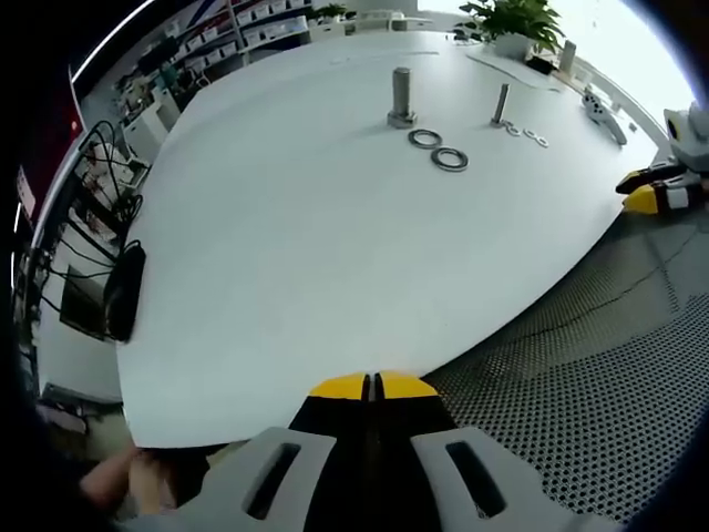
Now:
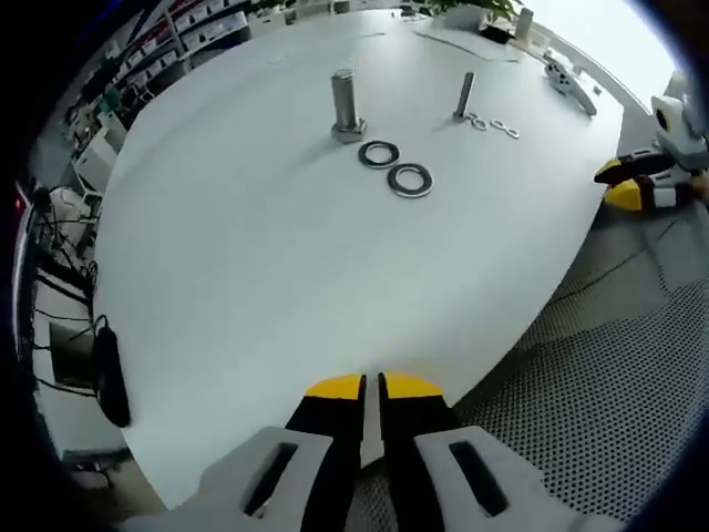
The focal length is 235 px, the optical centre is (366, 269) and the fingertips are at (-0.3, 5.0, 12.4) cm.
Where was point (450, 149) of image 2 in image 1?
[486, 145]
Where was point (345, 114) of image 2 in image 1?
[400, 104]
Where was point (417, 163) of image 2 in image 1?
[456, 149]
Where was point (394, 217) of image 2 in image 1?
[433, 184]
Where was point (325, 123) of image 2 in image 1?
[381, 111]
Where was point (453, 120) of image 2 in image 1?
[490, 124]
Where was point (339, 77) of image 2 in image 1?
[399, 72]
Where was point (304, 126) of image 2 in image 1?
[362, 112]
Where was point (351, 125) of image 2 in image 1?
[404, 114]
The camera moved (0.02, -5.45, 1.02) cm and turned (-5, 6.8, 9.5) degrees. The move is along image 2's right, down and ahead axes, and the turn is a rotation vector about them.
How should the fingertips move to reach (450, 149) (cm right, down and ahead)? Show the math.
In image 1: (486, 145)
Lens distortion: too large to triangulate
Depth: about 18.9 cm
Right of the camera: about 7.9 cm
Down from the camera: about -11.3 cm
Offset = (right, down, depth) - fingertips = (7.9, -11.3, 18.9) - (-0.3, 5.0, 12.4) = (8.2, -16.3, 6.5) cm
Between the fingers? no
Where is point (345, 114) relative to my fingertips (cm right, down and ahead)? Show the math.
In image 1: (400, 104)
Lens distortion: too large to triangulate
Depth: about 16.9 cm
Right of the camera: about -1.8 cm
Down from the camera: about -13.3 cm
Offset = (right, down, depth) - fingertips = (-1.8, -13.3, 16.9) - (-0.3, 5.0, 12.4) = (-1.5, -18.3, 4.5) cm
Between the fingers? no
